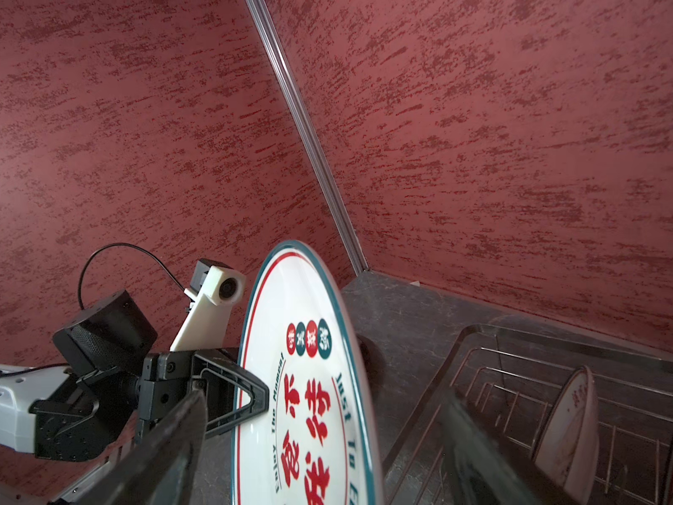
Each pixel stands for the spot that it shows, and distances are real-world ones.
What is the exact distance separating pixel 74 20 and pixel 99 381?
0.677m

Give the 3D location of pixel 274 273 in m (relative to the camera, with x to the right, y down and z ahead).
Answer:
(-0.043, 0.013, 0.189)

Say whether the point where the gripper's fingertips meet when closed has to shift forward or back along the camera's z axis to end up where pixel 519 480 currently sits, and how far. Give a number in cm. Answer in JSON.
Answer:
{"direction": "back", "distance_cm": 3.2}

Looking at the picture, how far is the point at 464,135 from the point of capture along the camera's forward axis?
1.537ft

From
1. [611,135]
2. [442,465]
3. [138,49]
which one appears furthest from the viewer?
[138,49]

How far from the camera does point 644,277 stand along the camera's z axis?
1.278 ft

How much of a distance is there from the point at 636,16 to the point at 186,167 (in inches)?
29.63

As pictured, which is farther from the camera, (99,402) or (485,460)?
(99,402)

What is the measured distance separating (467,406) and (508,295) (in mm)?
567

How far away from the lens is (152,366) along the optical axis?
0.228 meters

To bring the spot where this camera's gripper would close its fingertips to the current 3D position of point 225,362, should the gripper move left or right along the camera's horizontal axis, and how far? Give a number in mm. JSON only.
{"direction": "left", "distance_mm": 86}

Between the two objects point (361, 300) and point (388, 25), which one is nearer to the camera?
point (388, 25)

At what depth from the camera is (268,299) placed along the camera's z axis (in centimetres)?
20.1

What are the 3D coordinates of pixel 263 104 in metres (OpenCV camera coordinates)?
(-0.199, -0.375, 0.746)

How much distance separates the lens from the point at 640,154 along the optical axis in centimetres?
33.0

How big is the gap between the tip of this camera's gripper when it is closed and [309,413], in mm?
61

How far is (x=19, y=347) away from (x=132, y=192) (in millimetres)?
365

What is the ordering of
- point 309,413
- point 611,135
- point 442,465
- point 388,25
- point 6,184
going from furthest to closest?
point 6,184 → point 388,25 → point 442,465 → point 611,135 → point 309,413

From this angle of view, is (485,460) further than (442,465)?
No

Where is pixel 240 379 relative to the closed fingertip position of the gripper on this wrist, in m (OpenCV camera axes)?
(-0.070, 0.046, 0.128)

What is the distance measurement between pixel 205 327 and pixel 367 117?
0.524 metres

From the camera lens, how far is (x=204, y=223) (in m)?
0.697

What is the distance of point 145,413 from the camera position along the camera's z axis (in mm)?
223

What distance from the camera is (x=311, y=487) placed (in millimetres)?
137

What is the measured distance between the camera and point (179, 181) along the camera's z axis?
2.157ft

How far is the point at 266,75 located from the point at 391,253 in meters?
0.565

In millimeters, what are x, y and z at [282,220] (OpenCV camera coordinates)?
(-160, -88, 809)
